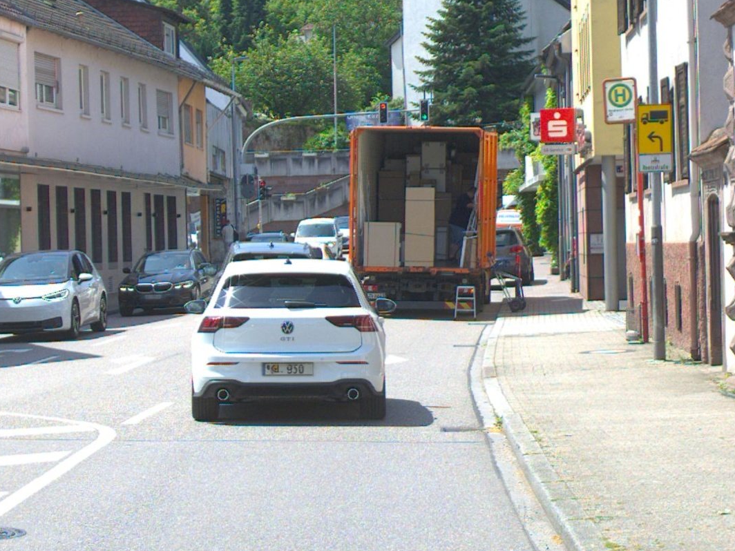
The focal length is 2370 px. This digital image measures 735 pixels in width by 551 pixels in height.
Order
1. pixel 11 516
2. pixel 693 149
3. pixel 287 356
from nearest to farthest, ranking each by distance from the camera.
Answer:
pixel 11 516 < pixel 287 356 < pixel 693 149

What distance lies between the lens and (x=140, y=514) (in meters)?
13.7

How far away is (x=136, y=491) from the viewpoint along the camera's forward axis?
15075 millimetres

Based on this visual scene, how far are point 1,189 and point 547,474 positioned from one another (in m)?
41.9

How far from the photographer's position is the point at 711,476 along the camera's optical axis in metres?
14.8

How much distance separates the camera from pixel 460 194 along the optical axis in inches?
2060

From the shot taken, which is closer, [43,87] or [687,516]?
[687,516]

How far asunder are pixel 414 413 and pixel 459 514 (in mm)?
8384

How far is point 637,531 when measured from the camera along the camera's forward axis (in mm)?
12164

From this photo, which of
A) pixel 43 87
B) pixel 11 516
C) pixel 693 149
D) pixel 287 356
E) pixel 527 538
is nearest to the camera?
pixel 527 538

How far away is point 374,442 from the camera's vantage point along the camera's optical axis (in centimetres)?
1908

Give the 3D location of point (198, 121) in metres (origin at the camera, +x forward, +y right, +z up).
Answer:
(75.66, -5.40, 4.90)

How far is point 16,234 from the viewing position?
53.7 metres

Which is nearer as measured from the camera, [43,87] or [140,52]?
[43,87]

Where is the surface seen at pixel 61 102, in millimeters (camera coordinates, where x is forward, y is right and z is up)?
(58351, -7567, 4248)

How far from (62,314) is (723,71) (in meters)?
16.0

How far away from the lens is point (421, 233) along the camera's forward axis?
48558 mm

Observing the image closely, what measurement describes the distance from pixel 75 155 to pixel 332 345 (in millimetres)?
39890

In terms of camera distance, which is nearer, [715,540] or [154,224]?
[715,540]

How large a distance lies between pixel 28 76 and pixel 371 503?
4132 cm

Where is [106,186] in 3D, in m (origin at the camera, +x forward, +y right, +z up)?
(62.90, -6.94, 2.37)

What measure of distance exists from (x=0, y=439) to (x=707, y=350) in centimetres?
1331

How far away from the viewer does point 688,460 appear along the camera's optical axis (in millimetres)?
15917
